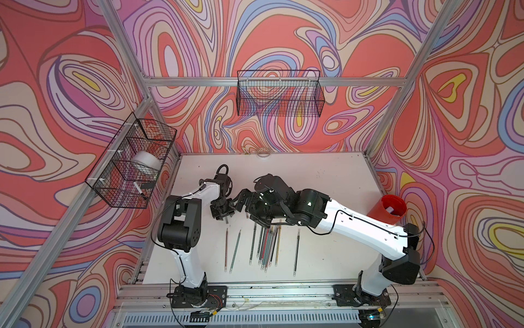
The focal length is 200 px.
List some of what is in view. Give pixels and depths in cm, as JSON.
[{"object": "green pencil", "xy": [231, 265], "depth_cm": 82.2}, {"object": "black pencil", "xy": [295, 265], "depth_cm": 82.2}, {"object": "white tape roll", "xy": [147, 158], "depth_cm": 75.2}]
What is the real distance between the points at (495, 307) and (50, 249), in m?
1.229
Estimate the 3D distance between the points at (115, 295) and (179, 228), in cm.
51.8
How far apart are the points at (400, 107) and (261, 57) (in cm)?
71.3
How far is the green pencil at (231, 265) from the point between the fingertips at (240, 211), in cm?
31.2
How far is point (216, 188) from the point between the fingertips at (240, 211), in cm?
12.2
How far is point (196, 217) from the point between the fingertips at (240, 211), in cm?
16.4
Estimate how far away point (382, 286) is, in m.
0.564
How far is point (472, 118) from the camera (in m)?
0.632
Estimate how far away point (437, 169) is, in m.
0.767
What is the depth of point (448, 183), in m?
0.717
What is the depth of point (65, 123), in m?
0.563
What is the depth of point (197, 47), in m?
0.824
